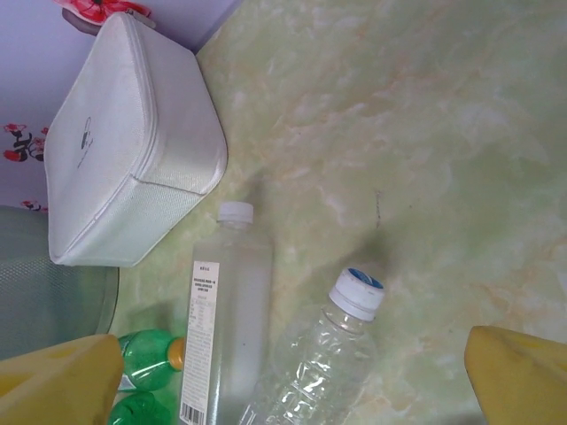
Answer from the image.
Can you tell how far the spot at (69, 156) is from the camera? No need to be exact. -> The distance from the camera to the spot at (69, 156) comes out to 429 millimeters.
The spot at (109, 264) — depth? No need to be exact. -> The distance from the camera to the spot at (109, 264) comes out to 436 millimeters.
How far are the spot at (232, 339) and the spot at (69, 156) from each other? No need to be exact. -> Straight-line distance, the spot at (232, 339) to the spot at (69, 156): 330 millimeters.
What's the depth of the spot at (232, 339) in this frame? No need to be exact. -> Seen from the camera, the spot at (232, 339) lies at a depth of 265 millimeters.
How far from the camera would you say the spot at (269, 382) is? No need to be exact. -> From the viewpoint of this photo, the spot at (269, 382) is 219 millimeters away.
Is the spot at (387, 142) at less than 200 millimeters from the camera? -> No
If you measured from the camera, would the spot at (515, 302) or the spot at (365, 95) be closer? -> In the depth comparison of the spot at (515, 302) and the spot at (365, 95), the closer one is the spot at (515, 302).
